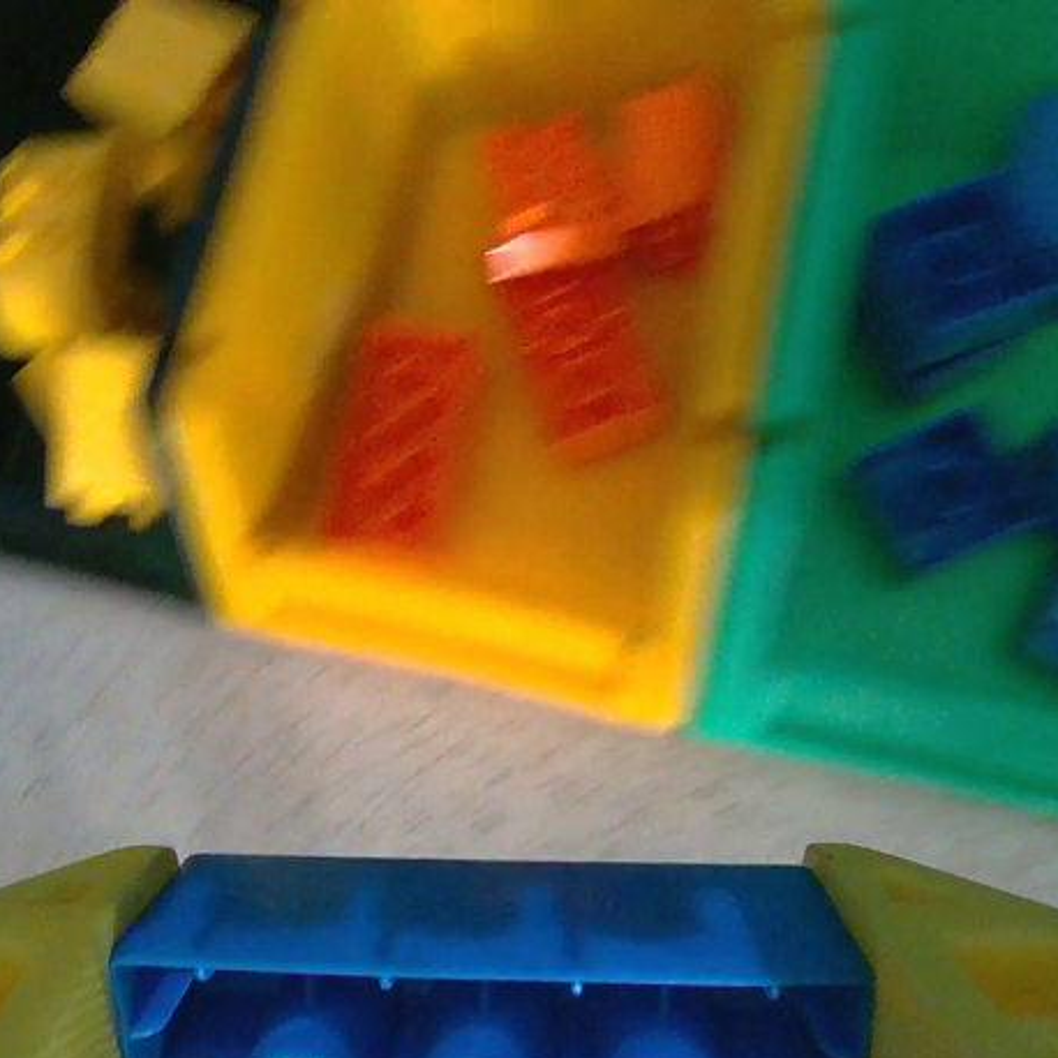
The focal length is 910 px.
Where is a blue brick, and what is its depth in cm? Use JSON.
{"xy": [959, 282], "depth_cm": 19.8}
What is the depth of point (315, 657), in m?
0.264
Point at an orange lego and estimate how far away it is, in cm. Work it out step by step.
Position in the image: (414, 380)
Edges: (383, 544), (425, 331)
Size in the image = √((425 - 383)² + (544 - 331)²) = 217 px
True size ≈ 6.0 cm
Distance = focal length · true size / size in the image = 910 · 6.0 / 217 = 25.2 cm
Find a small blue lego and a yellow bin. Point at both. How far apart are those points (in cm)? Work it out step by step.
Small blue lego: pixel (943, 495), depth ≈ 21.4 cm
Yellow bin: pixel (377, 167), depth ≈ 24.6 cm
Offset in the image plane ≈ 16.6 cm
Depth offset = 24.6 - 21.4 = 3.2 cm
Straight-line distance = √(offset in the image plane² + depth offset²) = √(16.6² + 3.2²) = 16.9 cm
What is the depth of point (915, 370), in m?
0.213
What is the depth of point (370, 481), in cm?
24.1
